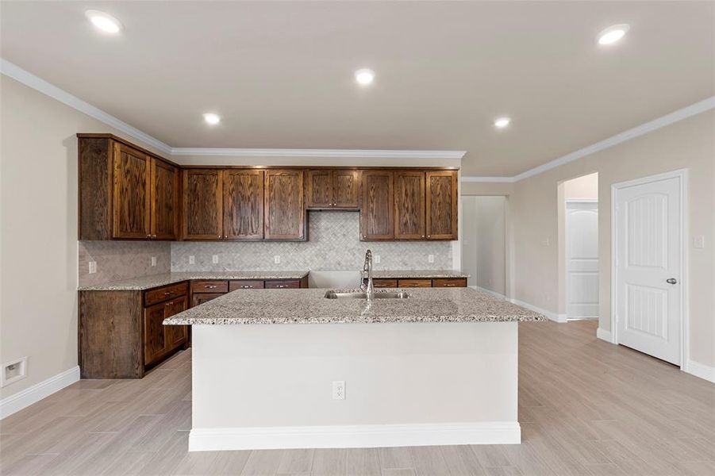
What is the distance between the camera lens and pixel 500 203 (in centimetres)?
750

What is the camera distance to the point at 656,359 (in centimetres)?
378

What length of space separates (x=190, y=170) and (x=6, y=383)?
2838 mm

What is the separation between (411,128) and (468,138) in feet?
2.82

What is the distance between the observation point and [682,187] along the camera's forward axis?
3479mm

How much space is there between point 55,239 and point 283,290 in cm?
205

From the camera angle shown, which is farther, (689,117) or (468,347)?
(689,117)

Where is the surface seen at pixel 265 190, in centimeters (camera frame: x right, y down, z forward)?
(-123, -63, 458)

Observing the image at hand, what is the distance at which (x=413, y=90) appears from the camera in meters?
2.90

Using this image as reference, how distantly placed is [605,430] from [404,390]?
1454 mm

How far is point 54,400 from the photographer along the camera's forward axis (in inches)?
111

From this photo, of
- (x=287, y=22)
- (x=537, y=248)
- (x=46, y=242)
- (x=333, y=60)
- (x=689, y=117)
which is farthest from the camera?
(x=537, y=248)

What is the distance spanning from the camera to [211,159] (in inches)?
190

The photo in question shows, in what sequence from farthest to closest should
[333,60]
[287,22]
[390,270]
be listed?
[390,270] > [333,60] > [287,22]

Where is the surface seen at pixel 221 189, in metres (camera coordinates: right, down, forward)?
(-1.82, -0.65, 4.56)

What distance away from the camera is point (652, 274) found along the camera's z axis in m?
3.84

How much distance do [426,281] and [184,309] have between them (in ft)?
9.77

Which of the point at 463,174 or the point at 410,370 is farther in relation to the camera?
the point at 463,174

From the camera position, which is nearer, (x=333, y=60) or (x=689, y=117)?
(x=333, y=60)

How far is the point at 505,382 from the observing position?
7.25 ft

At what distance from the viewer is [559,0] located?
1.83m

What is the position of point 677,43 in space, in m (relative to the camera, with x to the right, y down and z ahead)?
(2.08, -1.27, 2.23)

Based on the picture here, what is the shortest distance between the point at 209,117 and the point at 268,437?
302 centimetres
